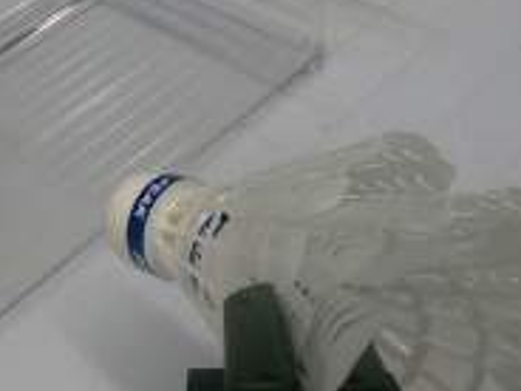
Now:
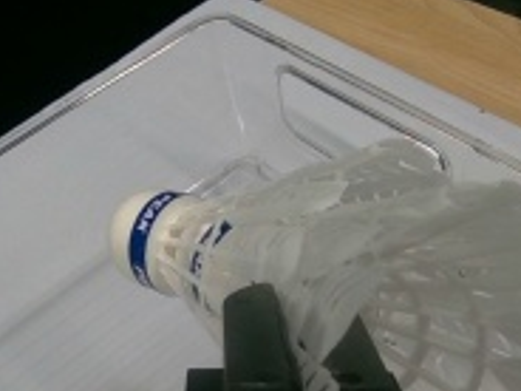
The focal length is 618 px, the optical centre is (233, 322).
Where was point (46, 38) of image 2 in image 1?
out of view
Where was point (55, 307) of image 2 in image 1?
out of view
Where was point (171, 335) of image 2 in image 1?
[31, 95]
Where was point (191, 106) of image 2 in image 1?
out of view
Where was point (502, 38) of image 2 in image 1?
out of view
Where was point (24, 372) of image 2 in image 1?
out of view
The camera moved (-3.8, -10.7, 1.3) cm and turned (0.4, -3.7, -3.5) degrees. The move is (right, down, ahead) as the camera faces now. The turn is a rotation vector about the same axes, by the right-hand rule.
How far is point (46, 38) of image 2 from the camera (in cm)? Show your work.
Same point in image 1: out of view, so can't triangulate
Depth ≈ 39.3 cm
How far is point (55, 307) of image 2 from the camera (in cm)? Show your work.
Same point in image 1: out of view, so can't triangulate
Depth ≈ 28.1 cm
